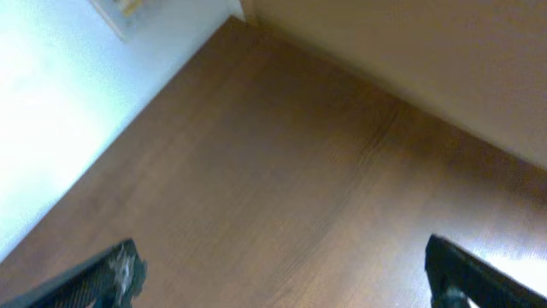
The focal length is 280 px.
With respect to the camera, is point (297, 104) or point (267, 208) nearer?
point (267, 208)

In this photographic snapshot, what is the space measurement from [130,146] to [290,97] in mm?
312

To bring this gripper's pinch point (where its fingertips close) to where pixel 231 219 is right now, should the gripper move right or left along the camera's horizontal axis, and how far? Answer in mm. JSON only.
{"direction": "left", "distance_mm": 64}

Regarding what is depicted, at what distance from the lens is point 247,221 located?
0.445m

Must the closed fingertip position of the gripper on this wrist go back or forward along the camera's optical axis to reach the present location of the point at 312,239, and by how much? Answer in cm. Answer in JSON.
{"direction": "forward", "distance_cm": 33.0}

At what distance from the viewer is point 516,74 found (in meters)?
0.340

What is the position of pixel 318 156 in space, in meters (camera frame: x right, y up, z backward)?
(0.080, -0.007, -0.471)

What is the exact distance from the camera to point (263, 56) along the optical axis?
559mm

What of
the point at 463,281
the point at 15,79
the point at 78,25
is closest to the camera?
the point at 463,281

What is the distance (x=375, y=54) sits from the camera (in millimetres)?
464

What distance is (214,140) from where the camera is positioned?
502mm

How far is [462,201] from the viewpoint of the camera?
0.421 meters

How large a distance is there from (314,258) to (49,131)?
1.464ft

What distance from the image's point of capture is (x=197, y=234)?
1.462 feet

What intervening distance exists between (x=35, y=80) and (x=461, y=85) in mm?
596

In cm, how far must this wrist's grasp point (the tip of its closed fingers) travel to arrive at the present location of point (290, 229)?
35.0

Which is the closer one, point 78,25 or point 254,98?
point 78,25

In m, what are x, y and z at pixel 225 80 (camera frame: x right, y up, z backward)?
(-0.090, 0.142, -0.547)

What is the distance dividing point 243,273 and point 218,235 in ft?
0.228

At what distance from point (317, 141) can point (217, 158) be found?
0.582ft

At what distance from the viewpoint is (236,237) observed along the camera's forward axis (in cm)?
43.8

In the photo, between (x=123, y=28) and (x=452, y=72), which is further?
(x=123, y=28)

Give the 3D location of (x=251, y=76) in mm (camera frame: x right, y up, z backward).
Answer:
(-38, 150, -544)

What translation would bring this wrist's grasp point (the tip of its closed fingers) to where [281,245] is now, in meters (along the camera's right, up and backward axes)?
(0.017, -0.107, -0.332)

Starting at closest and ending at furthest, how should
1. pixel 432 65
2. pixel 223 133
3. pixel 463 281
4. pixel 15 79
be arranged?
pixel 463 281 < pixel 15 79 < pixel 432 65 < pixel 223 133

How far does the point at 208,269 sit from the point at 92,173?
0.283 meters

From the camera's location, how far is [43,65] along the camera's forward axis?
365mm
